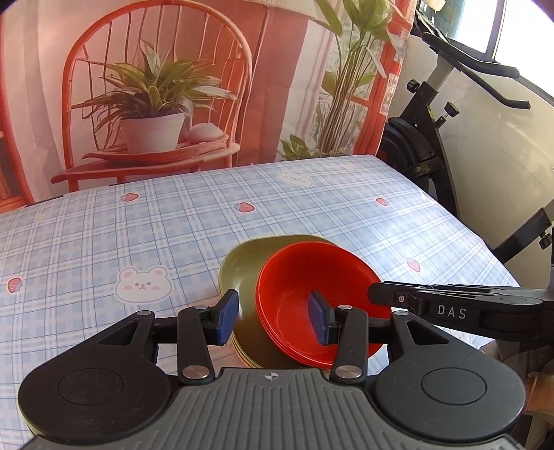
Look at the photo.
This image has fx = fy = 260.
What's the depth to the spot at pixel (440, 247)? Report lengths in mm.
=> 409 millimeters
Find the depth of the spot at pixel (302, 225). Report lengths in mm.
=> 378 millimeters
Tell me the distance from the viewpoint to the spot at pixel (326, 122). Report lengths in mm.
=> 706 millimeters
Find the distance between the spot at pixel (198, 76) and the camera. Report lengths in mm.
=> 451 millimeters
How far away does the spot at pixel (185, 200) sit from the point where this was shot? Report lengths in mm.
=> 374 millimeters
